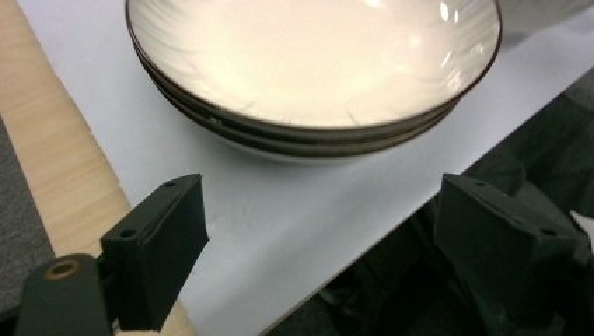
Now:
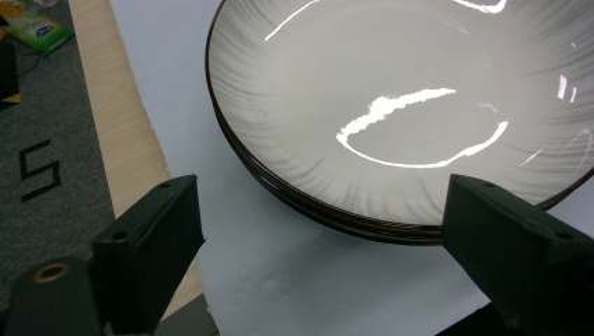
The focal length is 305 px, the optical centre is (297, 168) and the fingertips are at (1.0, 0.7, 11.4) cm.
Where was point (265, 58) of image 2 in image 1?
[187, 18]
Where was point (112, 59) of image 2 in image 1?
[12, 36]
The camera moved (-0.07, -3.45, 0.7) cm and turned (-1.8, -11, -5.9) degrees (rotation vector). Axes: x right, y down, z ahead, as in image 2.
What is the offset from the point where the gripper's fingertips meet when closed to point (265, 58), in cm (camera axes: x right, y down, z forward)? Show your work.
Match in image 1: (187, 18)
Lens distortion: small
Without the rotation = (187, 18) rotated by (1.8, 11, 5.9) degrees = (264, 6)
Shift in y = 6 - 58 = -52 px
Pixels from centre = 6 - 168 = -162 px
Depth = (focal length * move down - pixels from centre * move ahead) / shift = (305 * (-3.45) - (-162) * 0.7) / (-52) = (-1052.25 - (-113.4)) / (-52) = -938.85 / (-52) = 18.1 cm
Right of the camera = (x - centre x) * depth / focal length = (265 - 297) * 18.1 / 305 = -1.9 cm
Down from the camera = (y - centre y) * depth / focal length = (58 - 168) * 18.1 / 305 = -6.5 cm
From the fingertips = (right, down, depth) - fingertips = (-1.9, -6.5, 18.1) - (1.0, 0.7, 11.4) = (-2.9, -7.2, 6.7) cm
Would the fingertips close on that exact spot? no
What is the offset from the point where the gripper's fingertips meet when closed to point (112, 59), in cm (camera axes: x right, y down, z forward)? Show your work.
Match in image 1: (12, 36)
Lens distortion: small
Without the rotation = (12, 36) rotated by (1.8, 11, 5.9) degrees = (116, 21)
Shift in y = 21 - 59 = -38 px
Pixels from centre = 21 - 168 = -147 px
Depth = (focal length * move down - pixels from centre * move ahead) / shift = (305 * (-3.45) - (-147) * 0.7) / (-38) = (-1052.25 - (-102.9)) / (-38) = -949.35 / (-38) = 25.0 cm
Right of the camera = (x - centre x) * depth / focal length = (112 - 297) * 25.0 / 305 = -15.2 cm
Down from the camera = (y - centre y) * depth / focal length = (59 - 168) * 25.0 / 305 = -8.9 cm
From the fingertips = (right, down, depth) - fingertips = (-15.2, -8.9, 25.0) - (1.0, 0.7, 11.4) = (-16.2, -9.6, 13.6) cm
Would the fingertips close on that exact spot? no
